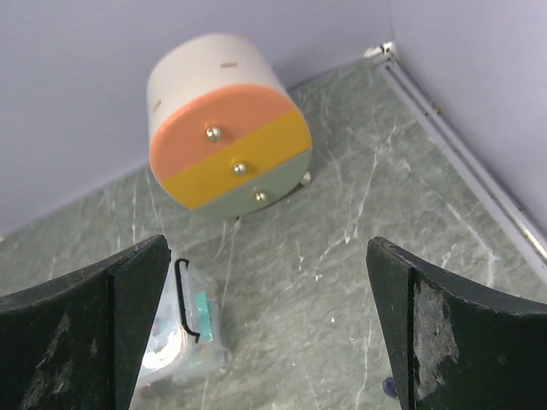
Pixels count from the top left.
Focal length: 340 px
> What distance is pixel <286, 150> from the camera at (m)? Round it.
0.50 m
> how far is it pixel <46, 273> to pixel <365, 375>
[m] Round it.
0.71 m
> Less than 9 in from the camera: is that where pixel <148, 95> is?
no
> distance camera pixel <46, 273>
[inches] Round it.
29 in
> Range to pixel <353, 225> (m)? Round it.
0.53 m
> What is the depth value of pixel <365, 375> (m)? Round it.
0.42 m
